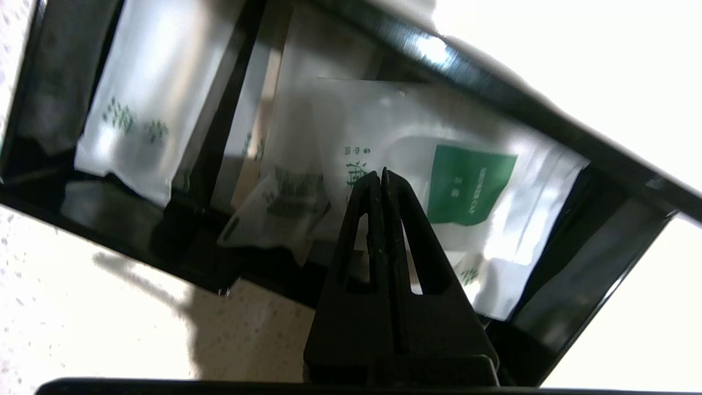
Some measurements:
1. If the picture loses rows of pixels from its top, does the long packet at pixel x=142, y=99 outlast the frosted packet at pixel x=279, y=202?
no
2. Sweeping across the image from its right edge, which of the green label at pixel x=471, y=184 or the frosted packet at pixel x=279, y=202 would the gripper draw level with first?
the green label
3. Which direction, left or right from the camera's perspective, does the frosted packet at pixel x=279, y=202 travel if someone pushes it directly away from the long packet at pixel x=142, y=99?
right
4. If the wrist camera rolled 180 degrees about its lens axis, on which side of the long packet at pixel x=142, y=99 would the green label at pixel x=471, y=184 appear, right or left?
left
